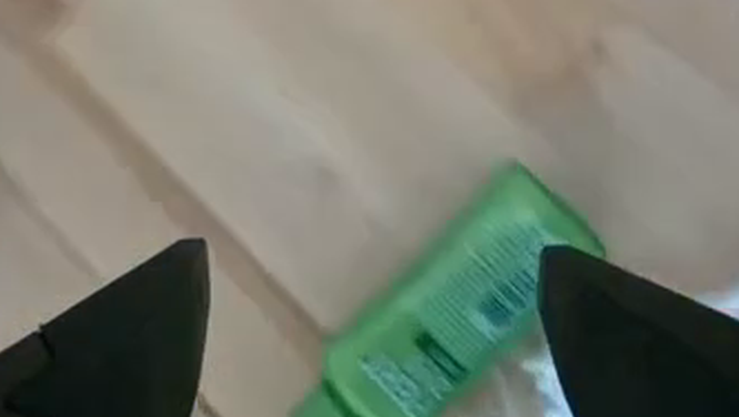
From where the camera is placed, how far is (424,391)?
19.5 cm

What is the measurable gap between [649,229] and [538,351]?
47mm

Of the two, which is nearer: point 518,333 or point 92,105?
point 518,333

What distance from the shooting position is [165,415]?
0.086 metres

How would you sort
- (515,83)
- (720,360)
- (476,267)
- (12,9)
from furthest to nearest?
(12,9), (515,83), (476,267), (720,360)

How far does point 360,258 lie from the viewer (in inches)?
8.82

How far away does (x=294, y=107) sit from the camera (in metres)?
0.228

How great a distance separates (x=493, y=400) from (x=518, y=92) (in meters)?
0.091

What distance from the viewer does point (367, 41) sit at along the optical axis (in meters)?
0.226

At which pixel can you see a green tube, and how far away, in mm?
(447, 320), 194 mm

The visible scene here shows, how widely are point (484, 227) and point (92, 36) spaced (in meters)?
0.149

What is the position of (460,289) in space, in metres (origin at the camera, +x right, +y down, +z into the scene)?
(0.023, 0.021, 0.194)

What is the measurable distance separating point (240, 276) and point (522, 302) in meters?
0.088

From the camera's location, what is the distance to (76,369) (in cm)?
6.6

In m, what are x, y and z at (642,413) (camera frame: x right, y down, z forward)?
(0.030, 0.023, 0.084)

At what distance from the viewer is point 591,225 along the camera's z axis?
0.214 meters

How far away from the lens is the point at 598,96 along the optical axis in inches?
8.47

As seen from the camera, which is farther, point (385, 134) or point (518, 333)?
point (385, 134)
